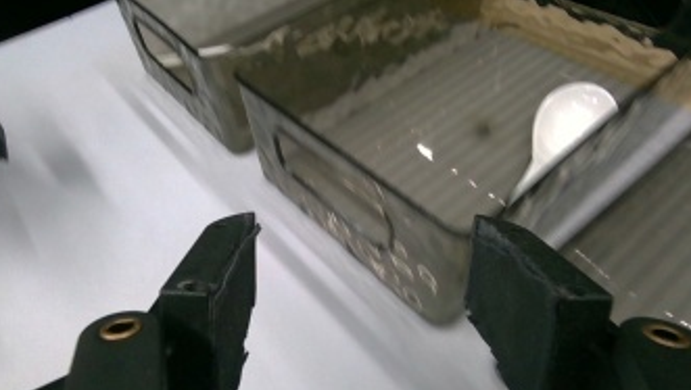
### Which is nearer in depth, the point at [163, 34] or the point at [535, 3]? Answer in a sentence.
The point at [163, 34] is closest.

### Are the camera and the point at [322, 293] separated by more than 10 centimeters?
Yes.

### Compute the depth of the point at [9, 174] in camera coordinates. (in centimetres) Roughly is fine. Tell me briefly.
Around 31 centimeters.

### Depth of the point at [226, 109] minus depth of the point at [646, 332]? (in centimetres) Roughly is fine. Answer in a sentence.
The point at [226, 109] sits 21 centimeters further back.

### Estimate the distance from the camera to the point at [443, 174]. (in centimetres) Roughly is fine. Tell me briefly.
Maybe 28 centimeters.

### Estimate how far the point at [322, 293] lies from the point at [535, 3] in the physical scene. (in centimetres) Roughly is fine. Tell me briefly.
Looks like 28 centimeters.

